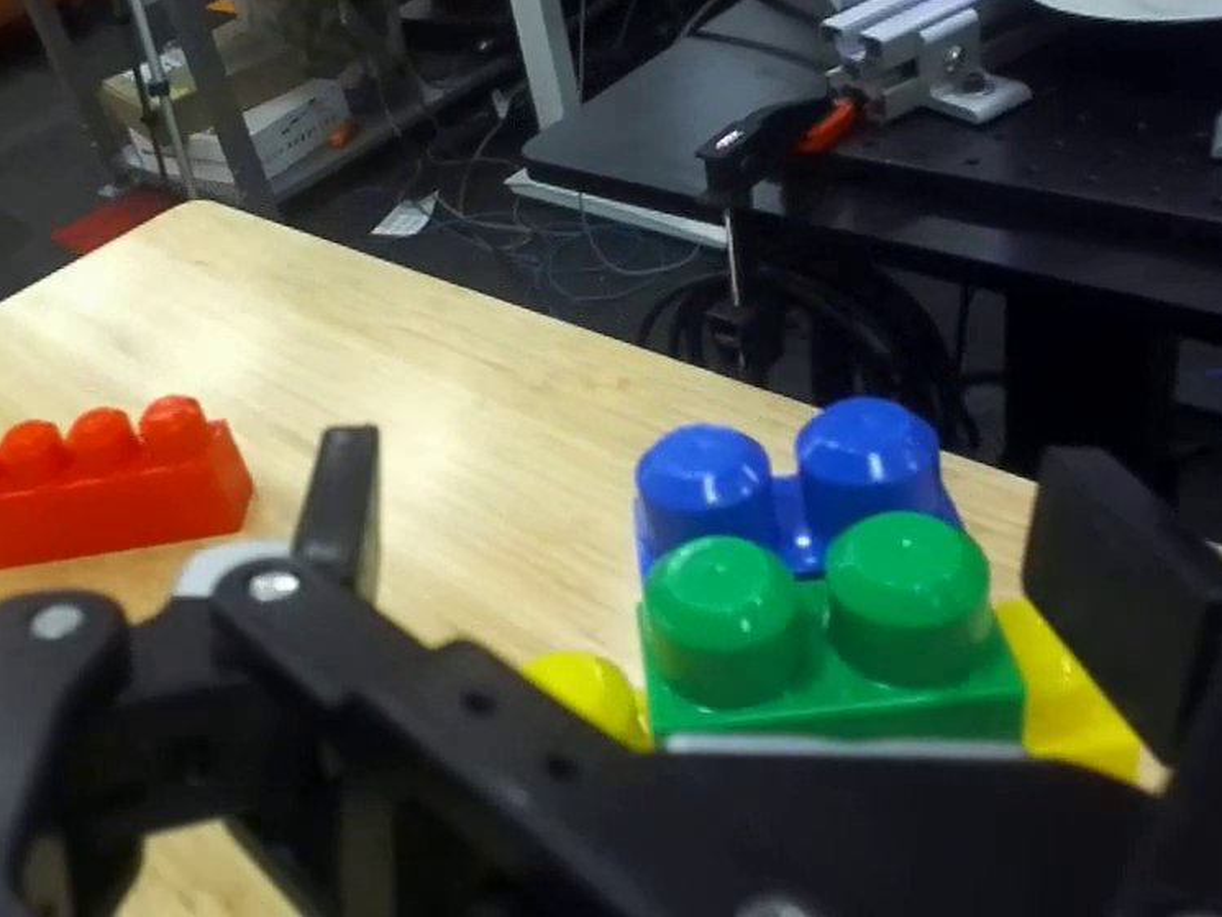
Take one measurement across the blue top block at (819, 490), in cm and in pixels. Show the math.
Actual size ≈ 5.7 cm
Endpoints: (635, 520), (938, 471)
Size in the image = √((938 - 635)² + (520 - 471)²) = 307 px
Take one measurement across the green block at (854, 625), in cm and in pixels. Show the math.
Actual size ≈ 5.8 cm
Endpoints: (640, 624), (997, 627)
Size in the image = √((997 - 640)² + (627 - 624)²) = 357 px
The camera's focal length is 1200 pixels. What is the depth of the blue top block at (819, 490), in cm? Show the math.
Distance from the camera = focal length · actual size / size in the image = 1200 · 5.7 / 307 = 22.3 cm
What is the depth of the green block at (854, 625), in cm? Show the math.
Distance from the camera = focal length · actual size / size in the image = 1200 · 5.8 / 357 = 19.5 cm
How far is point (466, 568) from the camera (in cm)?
46.5
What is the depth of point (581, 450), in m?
0.51
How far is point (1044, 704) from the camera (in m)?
0.24
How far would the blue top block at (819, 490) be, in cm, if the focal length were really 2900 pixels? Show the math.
Distance from the camera = focal length · actual size / size in the image = 2900 · 5.7 / 307 = 53.8 cm
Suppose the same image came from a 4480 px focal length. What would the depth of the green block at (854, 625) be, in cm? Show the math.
Distance from the camera = focal length · actual size / size in the image = 4480 · 5.8 / 357 = 72.8 cm
